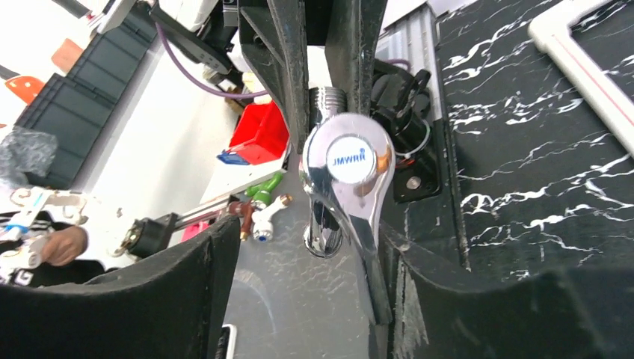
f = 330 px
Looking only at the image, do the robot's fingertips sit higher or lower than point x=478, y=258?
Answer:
higher
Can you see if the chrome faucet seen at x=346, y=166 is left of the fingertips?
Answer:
no
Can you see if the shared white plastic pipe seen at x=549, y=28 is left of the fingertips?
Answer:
no
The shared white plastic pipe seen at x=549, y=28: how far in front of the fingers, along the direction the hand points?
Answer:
31.2 centimetres
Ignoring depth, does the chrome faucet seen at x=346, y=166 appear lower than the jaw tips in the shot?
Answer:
no
